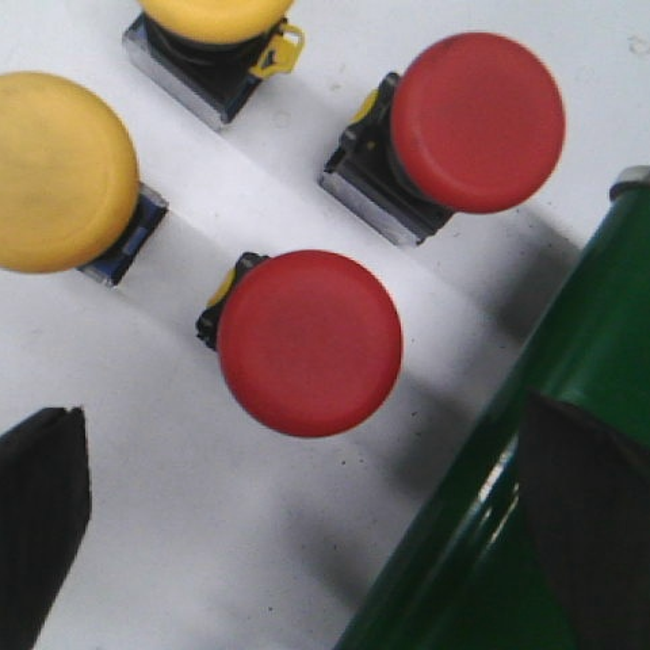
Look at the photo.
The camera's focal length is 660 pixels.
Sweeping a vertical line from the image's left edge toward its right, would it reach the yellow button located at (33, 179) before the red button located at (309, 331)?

yes

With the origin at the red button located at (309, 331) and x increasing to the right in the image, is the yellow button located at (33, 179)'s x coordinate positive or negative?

negative

